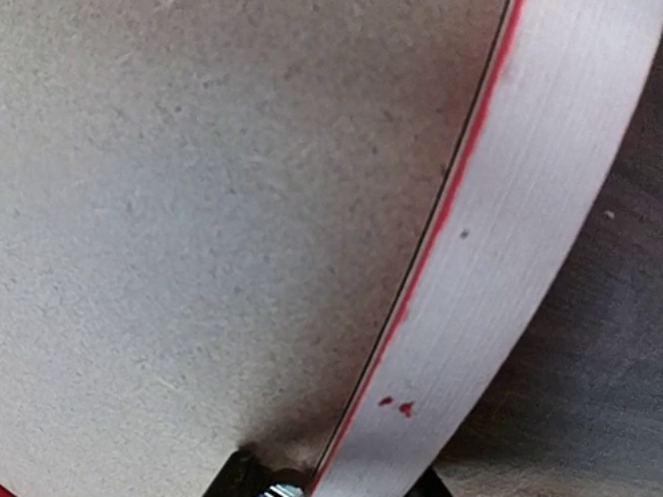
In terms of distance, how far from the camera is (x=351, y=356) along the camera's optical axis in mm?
74

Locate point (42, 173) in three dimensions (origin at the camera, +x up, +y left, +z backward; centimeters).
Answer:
(1.4, 5.5, -7.1)

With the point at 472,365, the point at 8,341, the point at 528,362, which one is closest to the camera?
the point at 472,365

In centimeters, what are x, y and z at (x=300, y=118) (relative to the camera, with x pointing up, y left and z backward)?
(1.7, 0.4, -5.8)

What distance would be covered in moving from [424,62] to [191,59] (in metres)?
0.03

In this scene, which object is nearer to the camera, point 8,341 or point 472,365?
point 472,365

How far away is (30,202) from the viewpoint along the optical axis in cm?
7.5

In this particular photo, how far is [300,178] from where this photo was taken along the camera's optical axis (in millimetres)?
62

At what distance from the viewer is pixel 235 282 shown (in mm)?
72

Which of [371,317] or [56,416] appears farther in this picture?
[56,416]

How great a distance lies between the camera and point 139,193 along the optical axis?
0.07 meters

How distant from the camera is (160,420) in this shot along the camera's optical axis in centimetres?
9.5

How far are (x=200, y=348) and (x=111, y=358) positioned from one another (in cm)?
2.6

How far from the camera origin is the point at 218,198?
0.07 m

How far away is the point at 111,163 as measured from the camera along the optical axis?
0.07 metres

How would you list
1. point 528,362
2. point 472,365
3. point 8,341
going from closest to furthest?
point 472,365, point 528,362, point 8,341

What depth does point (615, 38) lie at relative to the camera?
3.7cm

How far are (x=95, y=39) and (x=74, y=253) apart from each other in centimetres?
4.2

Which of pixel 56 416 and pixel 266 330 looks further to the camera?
pixel 56 416

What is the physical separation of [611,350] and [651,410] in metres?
0.02

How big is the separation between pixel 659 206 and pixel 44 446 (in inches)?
7.13

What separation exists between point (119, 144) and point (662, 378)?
0.11m

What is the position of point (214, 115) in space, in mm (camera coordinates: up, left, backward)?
(19, 17, -60)
